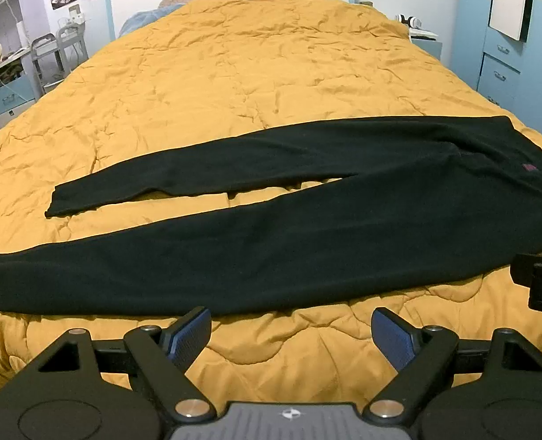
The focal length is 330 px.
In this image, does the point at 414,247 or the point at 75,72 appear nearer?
the point at 414,247

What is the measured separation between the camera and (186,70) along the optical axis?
1.052 metres

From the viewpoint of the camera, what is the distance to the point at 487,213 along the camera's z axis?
1.180ft

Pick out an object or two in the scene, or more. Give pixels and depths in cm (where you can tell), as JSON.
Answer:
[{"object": "bed", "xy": [266, 71], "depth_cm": 91.7}, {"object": "small red label", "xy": [529, 167], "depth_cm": 43.1}, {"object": "desk", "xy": [7, 98]}]

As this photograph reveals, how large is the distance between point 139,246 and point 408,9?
2362mm

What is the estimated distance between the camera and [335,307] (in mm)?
289

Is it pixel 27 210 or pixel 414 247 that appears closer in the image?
pixel 414 247

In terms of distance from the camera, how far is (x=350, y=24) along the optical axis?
1355 mm

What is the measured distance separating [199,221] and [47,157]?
54.1 centimetres

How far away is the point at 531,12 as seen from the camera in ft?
3.477

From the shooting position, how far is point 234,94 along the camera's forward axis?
2.611ft

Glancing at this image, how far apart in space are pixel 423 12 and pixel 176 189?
230.4 centimetres

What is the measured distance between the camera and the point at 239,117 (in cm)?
68.5

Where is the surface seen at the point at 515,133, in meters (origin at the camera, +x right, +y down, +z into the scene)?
(0.500, -0.186, 0.529)

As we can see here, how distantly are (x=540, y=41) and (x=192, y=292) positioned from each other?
76.08 inches

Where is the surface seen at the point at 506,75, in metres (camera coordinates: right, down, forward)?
(1.392, -0.890, 1.473)

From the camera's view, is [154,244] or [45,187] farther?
[45,187]

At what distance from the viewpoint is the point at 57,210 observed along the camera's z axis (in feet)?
1.596
